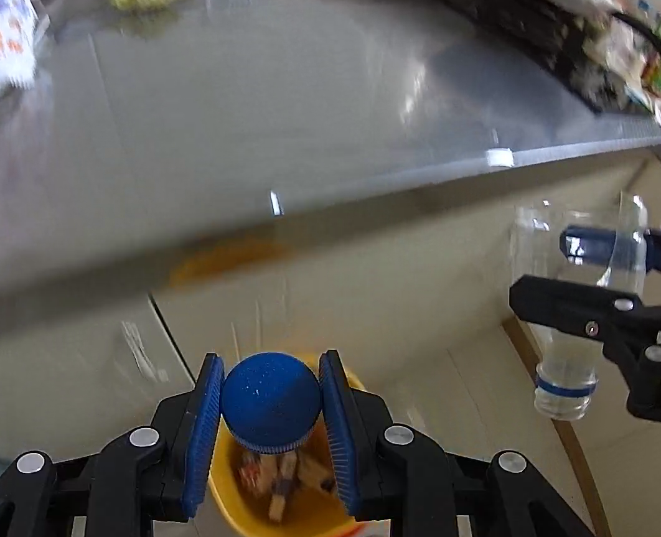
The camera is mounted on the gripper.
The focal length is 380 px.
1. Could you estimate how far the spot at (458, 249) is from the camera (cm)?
Depth: 40.4 cm.
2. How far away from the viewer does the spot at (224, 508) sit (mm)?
The spot at (224, 508) sits about 343 mm away.
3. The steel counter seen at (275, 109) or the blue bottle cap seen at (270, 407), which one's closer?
The blue bottle cap, it seems.
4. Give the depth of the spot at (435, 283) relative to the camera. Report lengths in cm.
Close to 46.8 cm.
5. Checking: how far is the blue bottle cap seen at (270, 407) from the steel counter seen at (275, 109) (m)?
That's roughly 0.225 m.
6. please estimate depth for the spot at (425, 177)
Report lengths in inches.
9.6 in or so.
